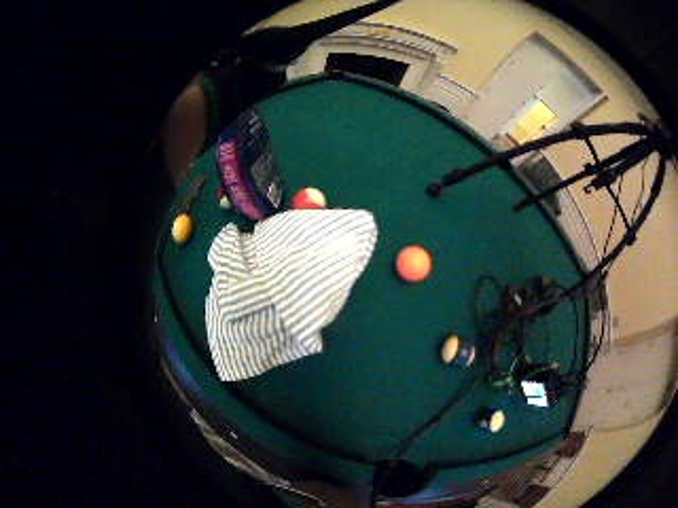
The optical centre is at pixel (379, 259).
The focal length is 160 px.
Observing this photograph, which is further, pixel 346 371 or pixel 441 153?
pixel 441 153

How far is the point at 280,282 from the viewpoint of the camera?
199 millimetres

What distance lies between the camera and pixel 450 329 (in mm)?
281

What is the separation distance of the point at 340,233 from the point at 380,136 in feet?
1.357

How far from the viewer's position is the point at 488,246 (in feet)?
1.251

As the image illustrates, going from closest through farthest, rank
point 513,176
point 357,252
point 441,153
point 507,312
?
point 357,252, point 507,312, point 441,153, point 513,176

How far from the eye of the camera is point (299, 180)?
309 mm

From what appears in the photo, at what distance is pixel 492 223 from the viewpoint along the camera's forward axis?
0.421m

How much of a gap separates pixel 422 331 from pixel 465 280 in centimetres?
15.0

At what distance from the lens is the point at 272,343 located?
19.3 centimetres

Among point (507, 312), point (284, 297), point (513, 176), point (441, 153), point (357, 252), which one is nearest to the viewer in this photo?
point (284, 297)

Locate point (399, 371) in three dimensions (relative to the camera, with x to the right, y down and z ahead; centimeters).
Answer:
(3.3, 19.1, 23.7)

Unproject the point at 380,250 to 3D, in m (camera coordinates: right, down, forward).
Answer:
(0.001, -0.017, 0.301)

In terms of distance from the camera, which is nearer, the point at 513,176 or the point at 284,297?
the point at 284,297

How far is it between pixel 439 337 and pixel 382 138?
0.566 metres

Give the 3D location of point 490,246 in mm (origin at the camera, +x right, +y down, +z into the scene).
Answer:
(303, -36, 383)

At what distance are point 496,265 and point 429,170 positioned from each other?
0.331 meters

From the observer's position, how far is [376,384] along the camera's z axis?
22.2 centimetres

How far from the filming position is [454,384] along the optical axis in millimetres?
244

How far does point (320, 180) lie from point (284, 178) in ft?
0.284

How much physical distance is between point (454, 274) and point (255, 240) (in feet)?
1.251

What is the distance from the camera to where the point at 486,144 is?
0.616 meters

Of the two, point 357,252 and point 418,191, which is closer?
point 357,252
